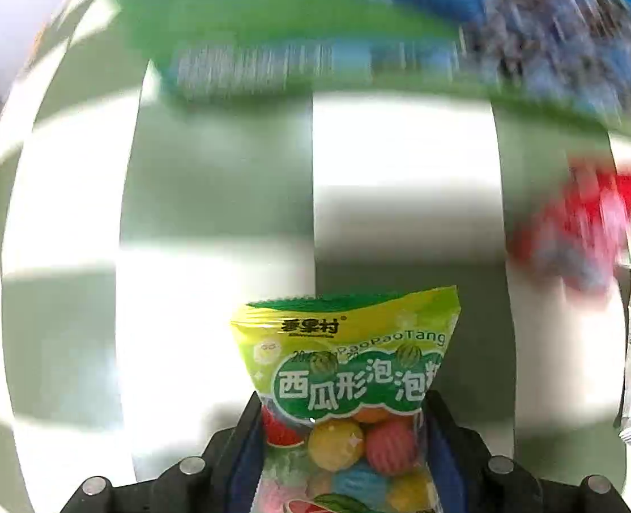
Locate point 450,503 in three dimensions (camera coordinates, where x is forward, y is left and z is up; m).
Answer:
(0.066, -0.033, -0.061)

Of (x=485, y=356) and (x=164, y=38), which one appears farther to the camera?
(x=485, y=356)

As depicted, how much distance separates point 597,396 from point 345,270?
13.5 cm

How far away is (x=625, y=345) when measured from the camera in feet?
0.381

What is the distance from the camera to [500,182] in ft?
0.435

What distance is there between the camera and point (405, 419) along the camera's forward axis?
3.58 inches

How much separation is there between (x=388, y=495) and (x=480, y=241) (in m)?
0.101

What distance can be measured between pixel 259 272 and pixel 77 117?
0.138m

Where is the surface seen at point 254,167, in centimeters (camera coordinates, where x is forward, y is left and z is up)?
(13.5, 2.5, 3.6)

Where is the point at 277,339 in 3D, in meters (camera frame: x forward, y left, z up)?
(0.101, 0.011, -0.024)

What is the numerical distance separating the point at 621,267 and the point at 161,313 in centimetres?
21.0

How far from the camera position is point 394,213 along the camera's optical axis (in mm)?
132

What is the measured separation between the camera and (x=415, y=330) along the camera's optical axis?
0.098 metres

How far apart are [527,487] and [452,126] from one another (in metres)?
0.138

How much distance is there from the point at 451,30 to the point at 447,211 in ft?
0.234

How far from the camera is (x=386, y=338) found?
0.098m

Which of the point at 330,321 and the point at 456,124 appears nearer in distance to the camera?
the point at 330,321

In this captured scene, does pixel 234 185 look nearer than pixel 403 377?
No

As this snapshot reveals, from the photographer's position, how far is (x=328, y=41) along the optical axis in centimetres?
10.2

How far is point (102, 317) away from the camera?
126 millimetres

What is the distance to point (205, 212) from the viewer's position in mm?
131
